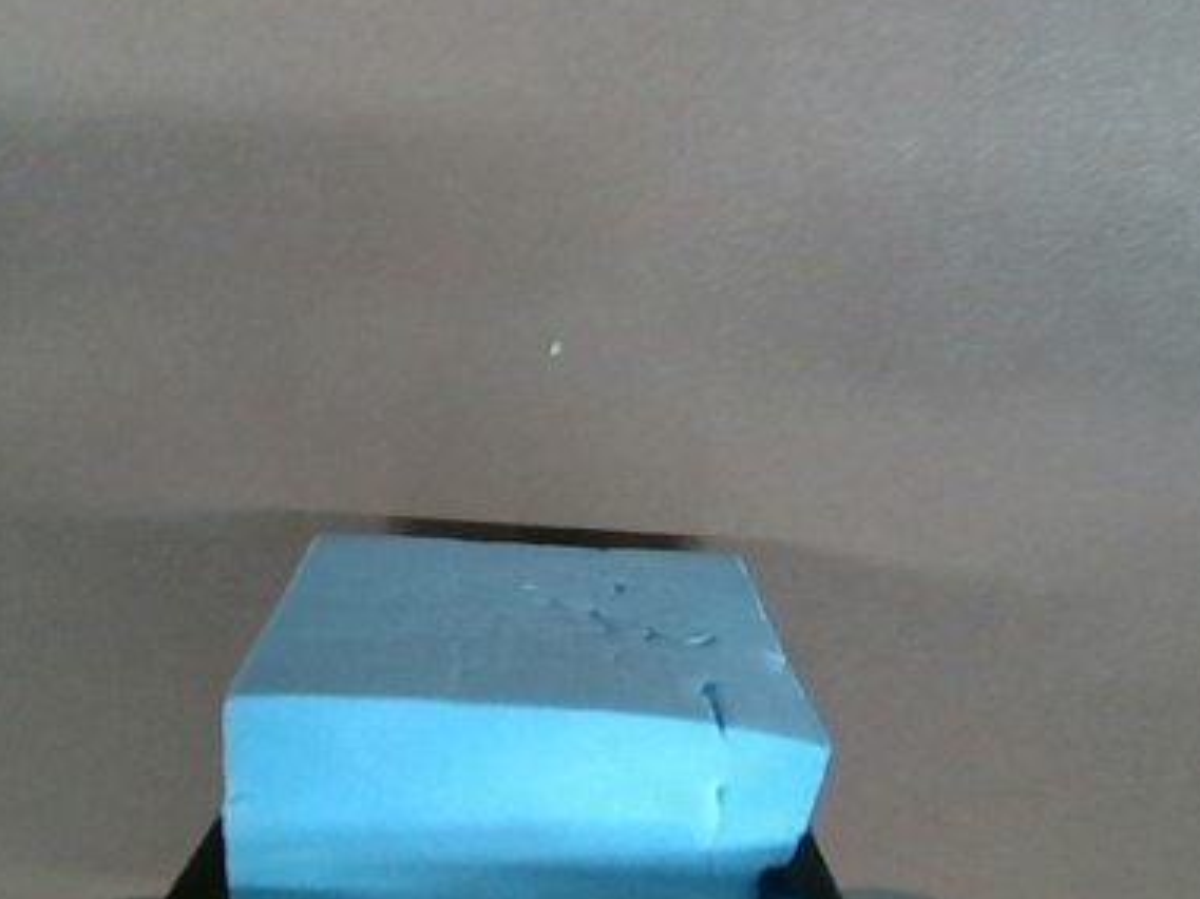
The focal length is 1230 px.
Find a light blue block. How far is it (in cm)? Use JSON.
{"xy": [520, 767], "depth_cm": 12.0}
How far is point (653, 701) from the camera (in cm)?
12.6
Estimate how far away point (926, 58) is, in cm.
18.1
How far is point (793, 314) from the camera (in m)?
0.188
